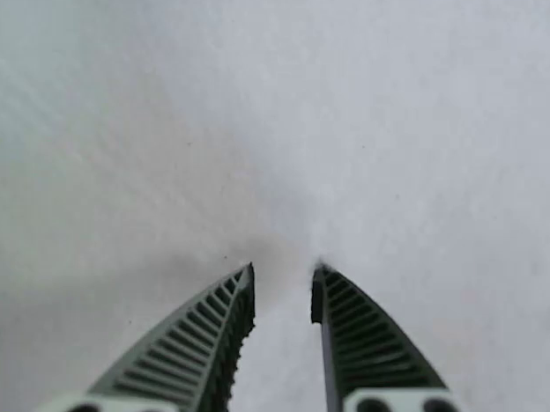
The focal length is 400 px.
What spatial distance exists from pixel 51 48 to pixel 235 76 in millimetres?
66

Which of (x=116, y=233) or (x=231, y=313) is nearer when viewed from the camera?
(x=231, y=313)

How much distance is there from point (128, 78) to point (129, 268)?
6.7 centimetres

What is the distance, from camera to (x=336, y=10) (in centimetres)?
14.7

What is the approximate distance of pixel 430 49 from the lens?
0.148 metres

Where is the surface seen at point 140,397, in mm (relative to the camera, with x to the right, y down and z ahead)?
(-26, 38, 79)

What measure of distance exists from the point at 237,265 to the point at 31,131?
86mm

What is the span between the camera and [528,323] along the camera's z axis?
0.469 feet

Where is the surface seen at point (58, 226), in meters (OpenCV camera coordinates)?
(-0.075, 0.007, 0.138)

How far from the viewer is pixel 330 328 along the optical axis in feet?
0.330

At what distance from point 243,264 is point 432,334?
0.234ft

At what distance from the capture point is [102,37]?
14.3cm

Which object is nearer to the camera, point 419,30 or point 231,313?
point 231,313

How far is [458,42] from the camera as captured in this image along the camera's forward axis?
148 mm

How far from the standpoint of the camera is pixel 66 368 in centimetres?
13.6

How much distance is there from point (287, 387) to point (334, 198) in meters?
0.068

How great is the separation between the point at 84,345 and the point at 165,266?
38 millimetres

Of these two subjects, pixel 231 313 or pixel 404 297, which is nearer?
pixel 231 313

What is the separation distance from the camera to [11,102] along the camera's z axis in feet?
0.462

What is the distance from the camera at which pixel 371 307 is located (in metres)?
0.105

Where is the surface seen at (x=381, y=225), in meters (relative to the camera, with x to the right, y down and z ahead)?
(0.038, 0.007, 0.143)
